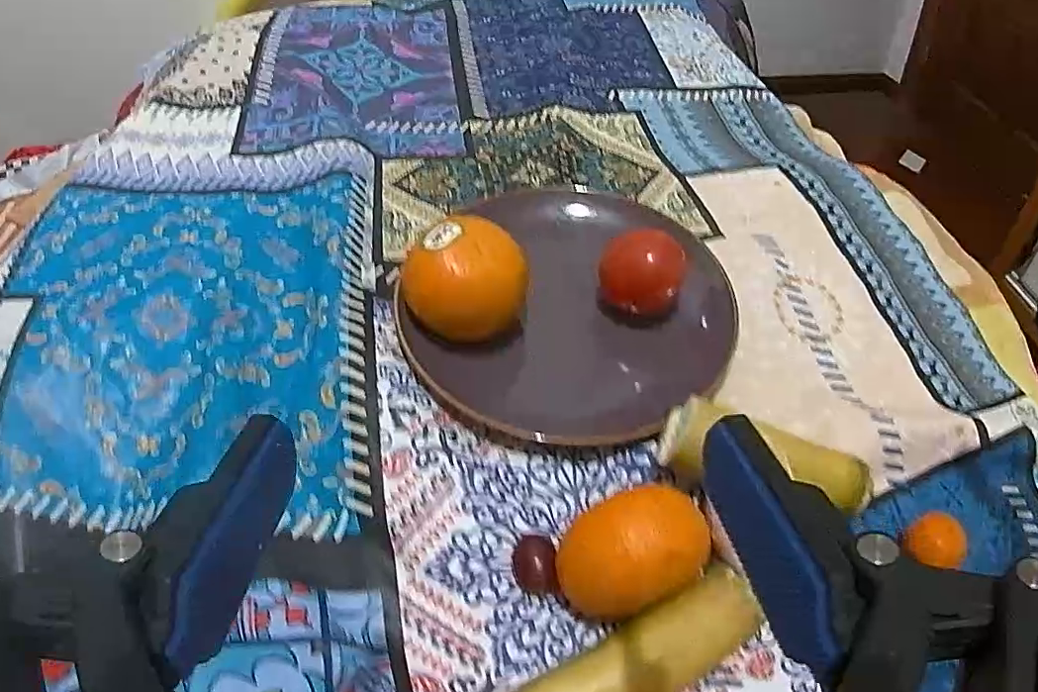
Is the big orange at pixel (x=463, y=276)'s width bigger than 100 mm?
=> No
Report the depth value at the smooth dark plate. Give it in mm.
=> Around 320 mm
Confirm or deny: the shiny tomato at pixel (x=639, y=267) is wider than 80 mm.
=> No
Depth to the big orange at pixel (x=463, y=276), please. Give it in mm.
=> Around 306 mm
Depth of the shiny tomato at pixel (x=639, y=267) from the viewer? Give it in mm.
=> Around 329 mm
